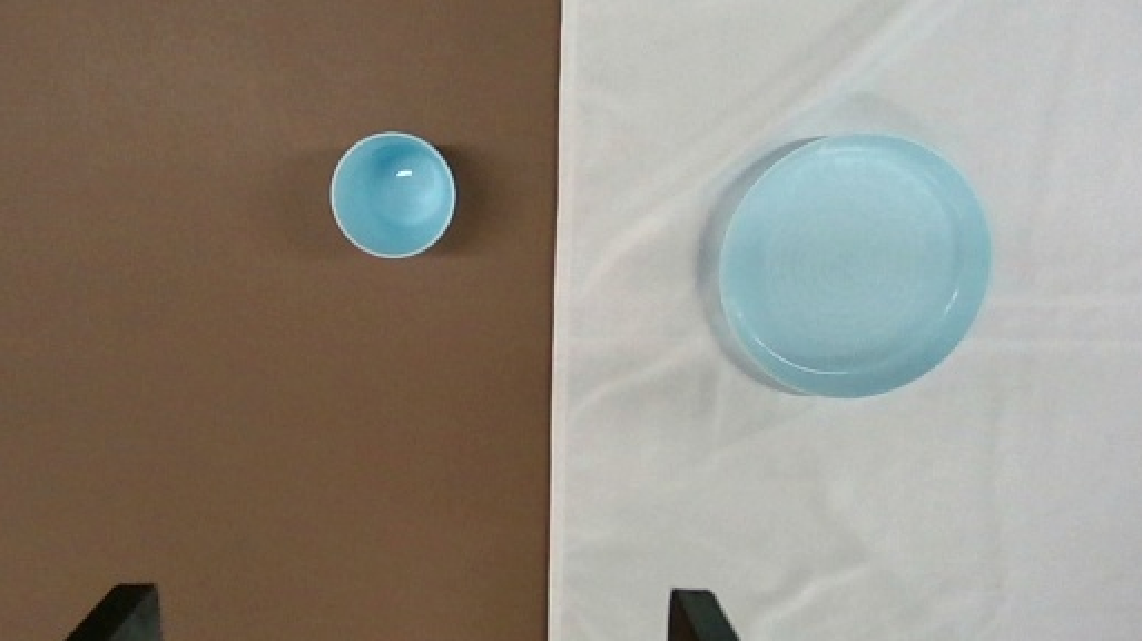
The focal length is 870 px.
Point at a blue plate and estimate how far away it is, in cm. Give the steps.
Position in the image: (853, 261)
Opposite edges: (702, 265), (989, 265)
Apparent size = 989 − 702 = 287 px
Actual size ≈ 19.7 cm
Distance = focal length × actual size / apparent size = 870 × 19.7 / 287 = 59.7 cm
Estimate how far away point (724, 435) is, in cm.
62.7
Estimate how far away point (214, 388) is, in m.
0.636
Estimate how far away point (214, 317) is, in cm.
62.6
